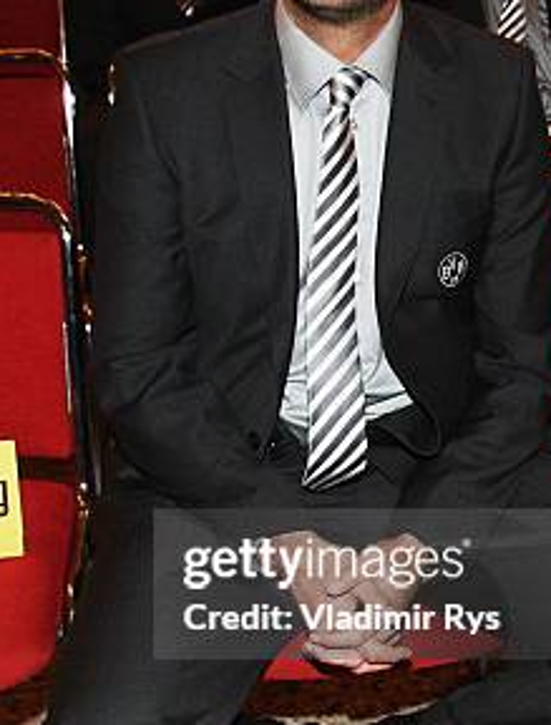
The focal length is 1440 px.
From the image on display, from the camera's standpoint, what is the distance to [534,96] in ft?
6.70

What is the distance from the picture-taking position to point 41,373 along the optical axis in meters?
2.23

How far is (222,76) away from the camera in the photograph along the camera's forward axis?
1.95 m

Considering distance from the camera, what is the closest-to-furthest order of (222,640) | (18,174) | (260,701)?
(222,640), (260,701), (18,174)

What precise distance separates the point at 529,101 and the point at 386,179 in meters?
0.25

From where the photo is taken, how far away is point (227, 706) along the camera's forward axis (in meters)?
1.79

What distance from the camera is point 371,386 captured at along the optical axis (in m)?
2.04

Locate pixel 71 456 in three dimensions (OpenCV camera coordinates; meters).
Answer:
(-0.32, 0.15, 2.28)

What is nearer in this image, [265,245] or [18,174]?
[265,245]

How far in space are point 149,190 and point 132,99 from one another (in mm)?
128

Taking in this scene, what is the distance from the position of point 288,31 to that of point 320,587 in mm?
768

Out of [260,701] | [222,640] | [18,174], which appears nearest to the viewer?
[222,640]

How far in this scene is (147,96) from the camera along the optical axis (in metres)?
1.93

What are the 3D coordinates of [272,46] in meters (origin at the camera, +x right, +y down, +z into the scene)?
(0.00, -0.44, 1.99)

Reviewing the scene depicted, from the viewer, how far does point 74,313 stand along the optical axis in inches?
87.6

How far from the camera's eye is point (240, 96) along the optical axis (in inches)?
76.7

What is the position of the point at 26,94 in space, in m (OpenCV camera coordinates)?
(-0.55, -0.59, 3.15)

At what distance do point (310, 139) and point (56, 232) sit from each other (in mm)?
444

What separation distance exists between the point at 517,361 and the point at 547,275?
132mm

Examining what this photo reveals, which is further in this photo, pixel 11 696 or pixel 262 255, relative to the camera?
pixel 11 696

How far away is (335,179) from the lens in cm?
194

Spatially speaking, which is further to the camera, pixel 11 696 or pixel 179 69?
pixel 11 696

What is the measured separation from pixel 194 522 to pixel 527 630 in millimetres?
458
